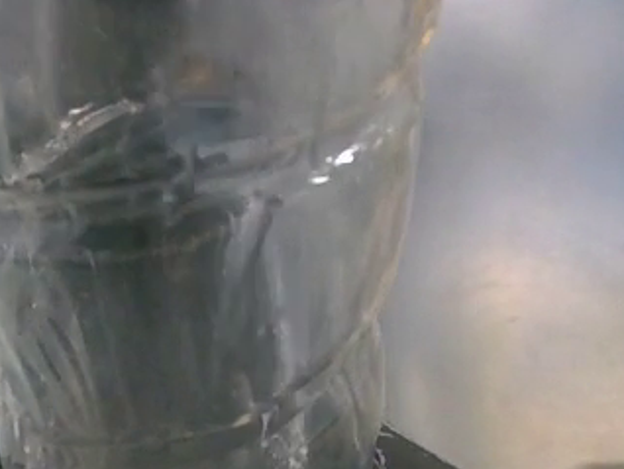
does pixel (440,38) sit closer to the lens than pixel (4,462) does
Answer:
No
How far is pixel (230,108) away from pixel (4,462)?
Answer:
~5.2 cm
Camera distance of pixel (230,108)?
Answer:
~7.0 cm
